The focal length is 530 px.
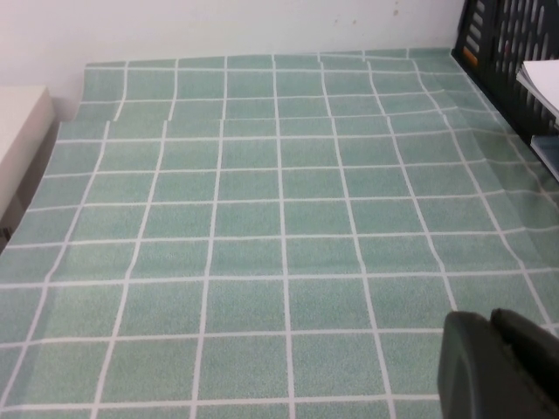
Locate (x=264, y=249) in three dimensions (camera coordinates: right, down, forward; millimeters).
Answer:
(-12, 23, 360)

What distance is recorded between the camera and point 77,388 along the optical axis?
0.921 feet

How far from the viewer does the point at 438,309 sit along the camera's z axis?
12.59 inches

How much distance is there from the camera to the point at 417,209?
39.1cm

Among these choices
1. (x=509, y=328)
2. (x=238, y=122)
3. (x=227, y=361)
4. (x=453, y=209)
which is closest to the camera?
(x=509, y=328)

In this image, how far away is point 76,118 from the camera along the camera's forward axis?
19.39 inches

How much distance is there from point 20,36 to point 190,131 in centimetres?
20.1

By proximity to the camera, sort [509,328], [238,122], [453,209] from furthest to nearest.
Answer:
[238,122] > [453,209] > [509,328]

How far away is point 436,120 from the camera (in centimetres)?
48.4

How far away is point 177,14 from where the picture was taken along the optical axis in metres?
0.527

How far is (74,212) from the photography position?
38.9 centimetres

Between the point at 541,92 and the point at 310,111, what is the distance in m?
0.244

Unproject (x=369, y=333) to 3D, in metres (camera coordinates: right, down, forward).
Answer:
(0.050, 0.068, 0.306)

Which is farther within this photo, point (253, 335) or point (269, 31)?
point (269, 31)

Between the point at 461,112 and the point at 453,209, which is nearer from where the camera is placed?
the point at 453,209

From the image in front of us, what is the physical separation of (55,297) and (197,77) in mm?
288

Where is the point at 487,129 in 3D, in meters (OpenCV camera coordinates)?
(0.182, -0.075, 0.472)

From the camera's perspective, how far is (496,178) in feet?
1.375

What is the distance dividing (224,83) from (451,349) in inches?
18.26

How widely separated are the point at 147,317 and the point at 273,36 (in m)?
0.353

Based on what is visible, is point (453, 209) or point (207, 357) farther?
point (453, 209)

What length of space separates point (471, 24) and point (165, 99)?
31.7 centimetres

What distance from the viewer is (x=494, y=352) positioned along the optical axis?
0.093 metres
